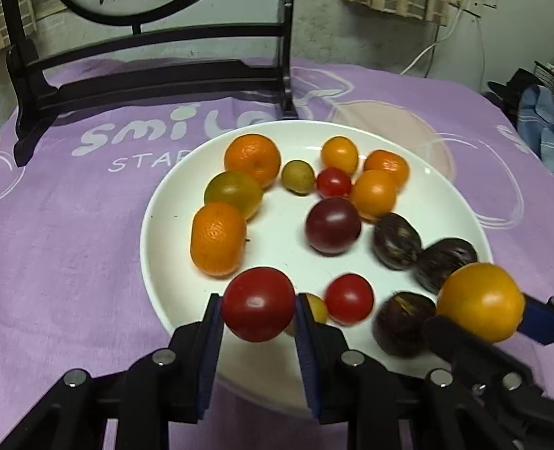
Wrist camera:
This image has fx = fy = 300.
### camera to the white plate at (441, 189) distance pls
Roughly 24.1 centimeters.

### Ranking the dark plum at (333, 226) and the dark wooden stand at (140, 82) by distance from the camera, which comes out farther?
The dark wooden stand.

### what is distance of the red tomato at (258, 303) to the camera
Roughly 10.6 centimeters.

